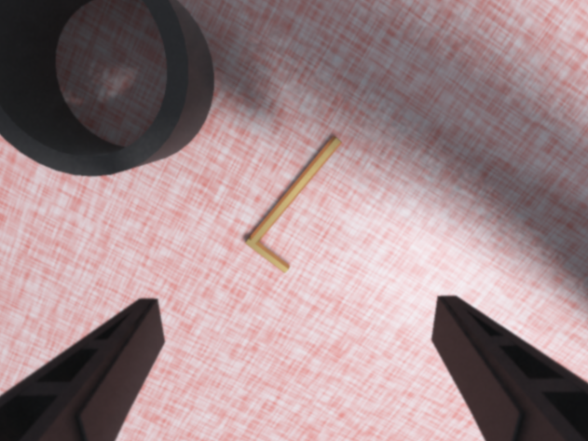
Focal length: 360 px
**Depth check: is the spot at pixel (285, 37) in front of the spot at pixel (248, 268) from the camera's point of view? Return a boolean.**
true

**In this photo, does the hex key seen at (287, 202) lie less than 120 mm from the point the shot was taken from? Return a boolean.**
false

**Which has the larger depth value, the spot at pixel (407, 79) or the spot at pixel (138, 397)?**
the spot at pixel (138, 397)

